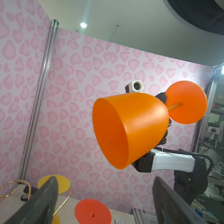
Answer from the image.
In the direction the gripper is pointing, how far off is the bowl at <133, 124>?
4.5 cm
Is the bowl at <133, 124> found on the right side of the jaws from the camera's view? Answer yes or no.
yes
